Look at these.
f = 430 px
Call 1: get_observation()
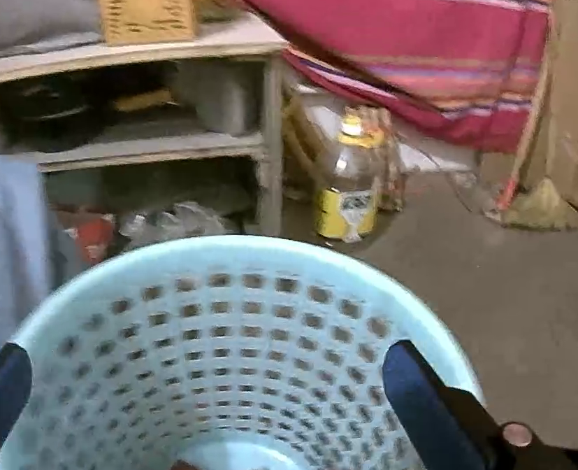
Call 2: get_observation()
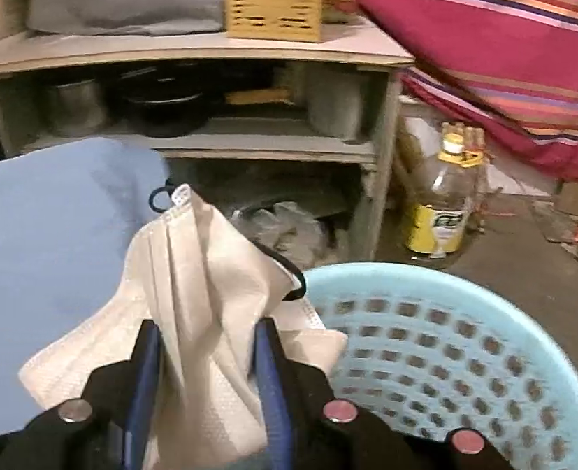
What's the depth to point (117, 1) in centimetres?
65.7 cm from the camera.
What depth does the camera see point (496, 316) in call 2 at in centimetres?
About 27.2 cm.
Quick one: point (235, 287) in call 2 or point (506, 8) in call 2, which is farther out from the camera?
Point (506, 8) in call 2 is further away.
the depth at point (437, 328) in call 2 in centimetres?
Around 30.2 cm.
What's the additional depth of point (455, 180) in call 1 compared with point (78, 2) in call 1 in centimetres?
Looks like 85.4 cm.
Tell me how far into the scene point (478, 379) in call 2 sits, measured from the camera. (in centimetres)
Roughly 29.3 cm from the viewpoint.
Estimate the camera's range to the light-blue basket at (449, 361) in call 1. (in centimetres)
21.9 cm from the camera.
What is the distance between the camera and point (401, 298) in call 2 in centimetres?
I'd say 29.9 cm.
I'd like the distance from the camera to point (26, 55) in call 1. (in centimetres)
Its depth is about 63.2 cm.
